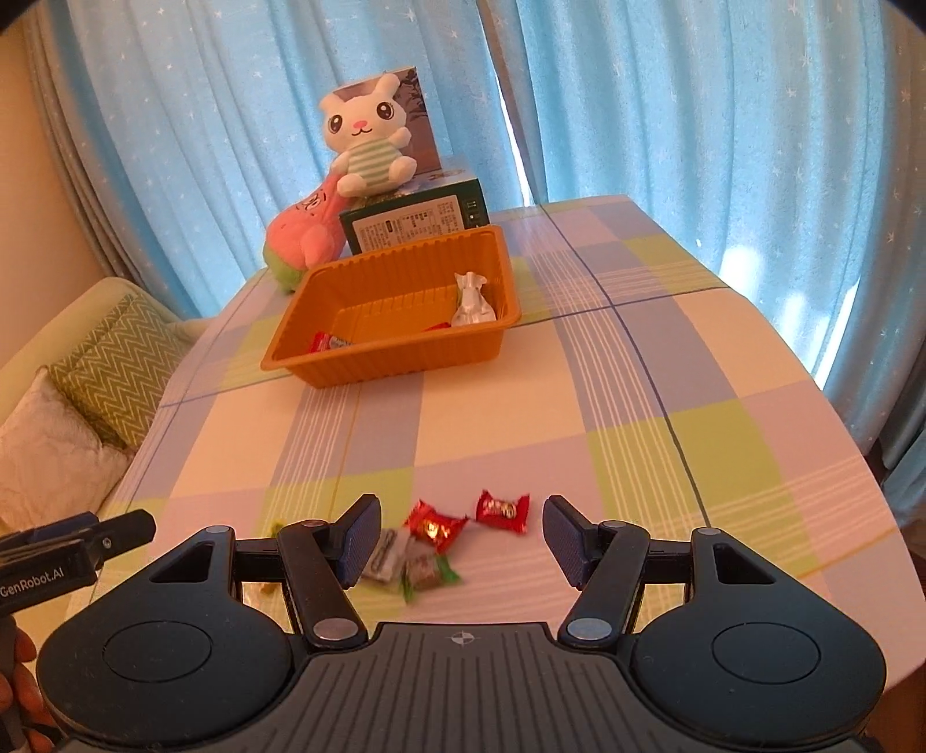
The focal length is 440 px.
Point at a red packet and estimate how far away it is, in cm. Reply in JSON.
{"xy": [499, 513], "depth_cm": 29.3}
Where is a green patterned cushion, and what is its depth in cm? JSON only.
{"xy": [117, 375], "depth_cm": 94.6}
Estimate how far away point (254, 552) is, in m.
0.083
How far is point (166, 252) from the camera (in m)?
1.161
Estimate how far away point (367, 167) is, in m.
0.532
